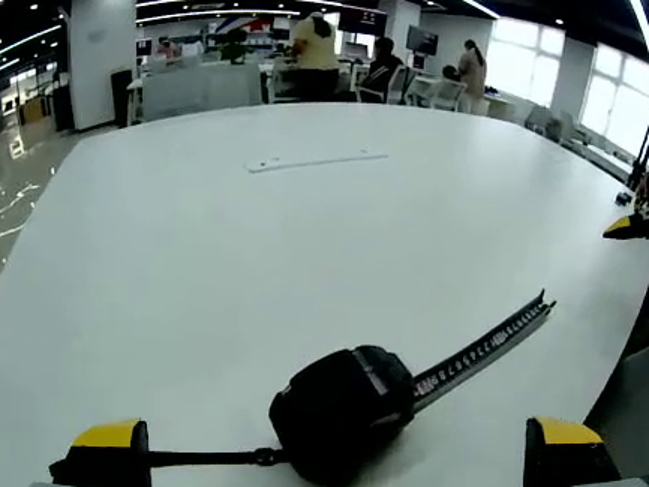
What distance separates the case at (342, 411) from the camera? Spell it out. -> Six inches
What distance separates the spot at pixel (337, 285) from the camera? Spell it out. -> Twelve inches
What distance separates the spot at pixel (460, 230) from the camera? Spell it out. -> Sixteen inches
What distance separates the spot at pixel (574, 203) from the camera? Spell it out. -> Twenty-two inches
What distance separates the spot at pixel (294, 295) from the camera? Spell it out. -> Twelve inches
